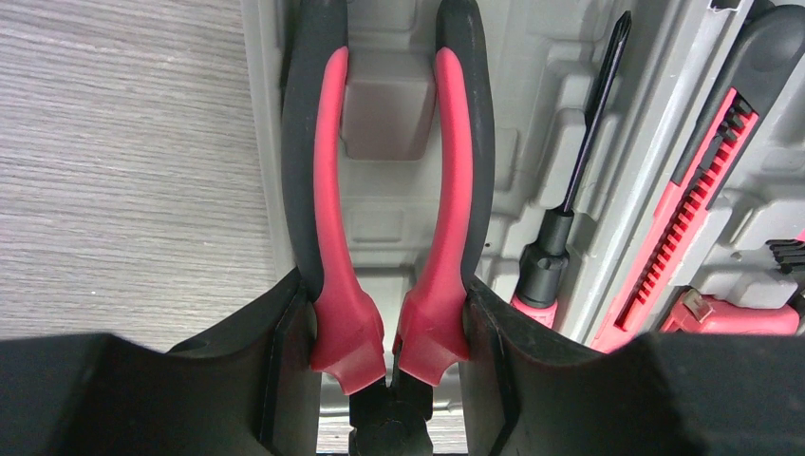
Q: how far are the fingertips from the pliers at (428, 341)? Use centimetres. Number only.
3.8

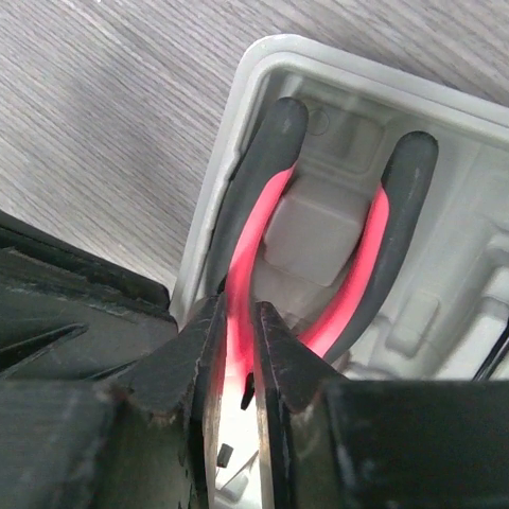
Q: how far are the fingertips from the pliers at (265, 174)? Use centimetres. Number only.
4.4

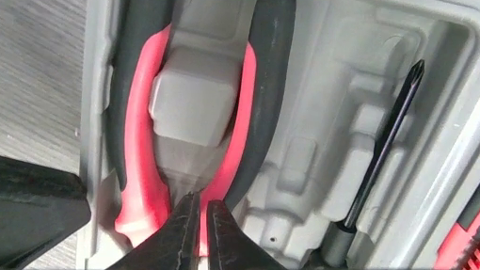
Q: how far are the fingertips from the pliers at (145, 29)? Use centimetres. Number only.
6.4

